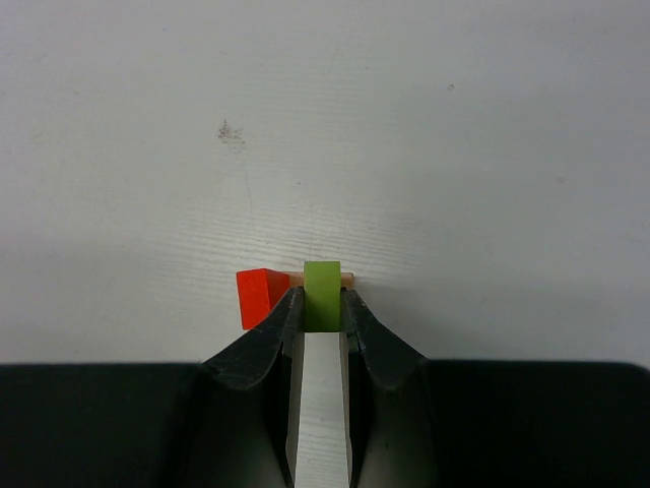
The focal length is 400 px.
Which one is deeper in the image, the spot at (140, 170) or the small red wooden block at (260, 296)? Answer: the spot at (140, 170)
For this image, determine the depth of the small lime-green wooden block at (322, 289). Say it as you would aloud. Answer: six inches
Guess how far the spot at (269, 194) is from the lens. Say it as you would aloud. Answer: ten inches
What's the range from the camera to the spot at (350, 195)? Say it as you would aloud. Answer: nine inches
What is the distance between the camera and the spot at (88, 303)? Say it as you would aloud. Answer: ten inches
